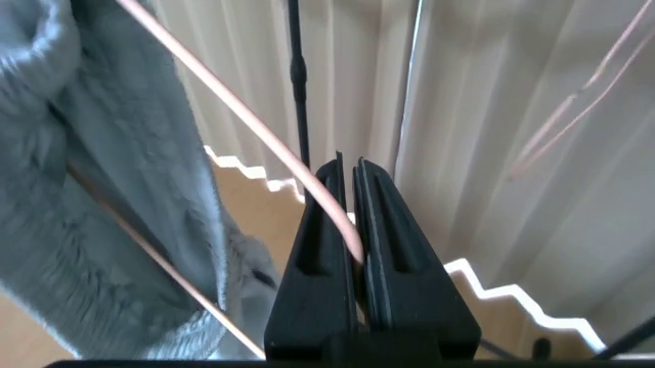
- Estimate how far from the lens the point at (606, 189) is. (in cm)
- Approximately 74 centimetres.
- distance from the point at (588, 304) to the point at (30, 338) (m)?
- My estimate is 1.72 metres.
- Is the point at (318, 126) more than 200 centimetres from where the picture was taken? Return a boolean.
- False
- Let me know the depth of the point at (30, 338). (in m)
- I'd estimate 1.02 metres.
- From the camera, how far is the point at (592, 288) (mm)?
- Around 956 millimetres.
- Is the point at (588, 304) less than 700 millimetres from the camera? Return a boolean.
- False
